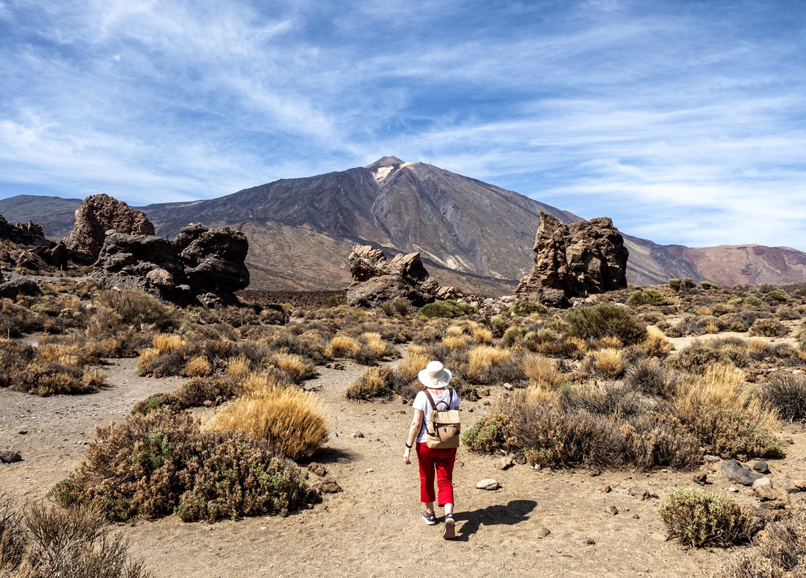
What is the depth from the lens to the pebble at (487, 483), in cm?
469.1
